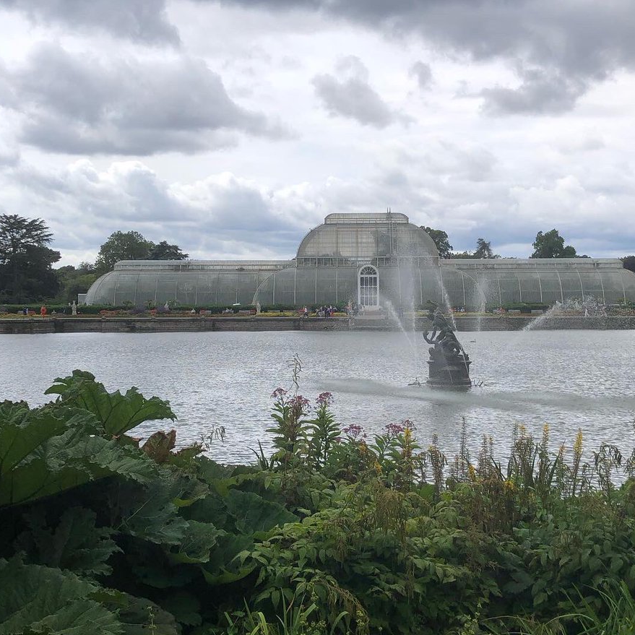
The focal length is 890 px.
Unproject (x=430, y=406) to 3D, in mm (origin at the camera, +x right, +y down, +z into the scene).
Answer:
(1995, 1573, 15662)

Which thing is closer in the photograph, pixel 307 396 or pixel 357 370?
pixel 307 396

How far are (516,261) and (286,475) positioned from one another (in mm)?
63604

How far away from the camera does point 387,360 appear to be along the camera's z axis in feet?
85.8

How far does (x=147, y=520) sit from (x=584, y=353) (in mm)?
28435

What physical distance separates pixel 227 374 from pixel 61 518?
1807 centimetres

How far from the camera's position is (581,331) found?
160 ft

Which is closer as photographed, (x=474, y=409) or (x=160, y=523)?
(x=160, y=523)

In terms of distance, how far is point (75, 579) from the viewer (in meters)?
2.89

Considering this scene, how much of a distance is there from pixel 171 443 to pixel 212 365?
1919 cm

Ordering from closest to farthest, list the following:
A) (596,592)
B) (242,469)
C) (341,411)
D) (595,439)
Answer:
1. (596,592)
2. (242,469)
3. (595,439)
4. (341,411)

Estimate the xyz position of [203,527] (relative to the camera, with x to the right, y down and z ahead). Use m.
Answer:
(-0.48, 0.89, 3.74)

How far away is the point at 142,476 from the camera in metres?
3.45

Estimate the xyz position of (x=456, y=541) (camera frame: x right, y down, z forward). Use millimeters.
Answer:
(650, 1043, 4122)

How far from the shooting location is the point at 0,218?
247 feet

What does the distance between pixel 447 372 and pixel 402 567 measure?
49.7 feet

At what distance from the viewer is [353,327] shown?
47.8 metres

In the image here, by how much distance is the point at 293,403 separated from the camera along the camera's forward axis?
670cm

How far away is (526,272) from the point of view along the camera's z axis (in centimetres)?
6504

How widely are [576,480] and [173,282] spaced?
5986 centimetres

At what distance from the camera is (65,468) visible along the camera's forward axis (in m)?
3.15

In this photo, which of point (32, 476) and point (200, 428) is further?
point (200, 428)

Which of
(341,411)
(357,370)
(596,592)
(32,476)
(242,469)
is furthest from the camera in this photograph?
(357,370)
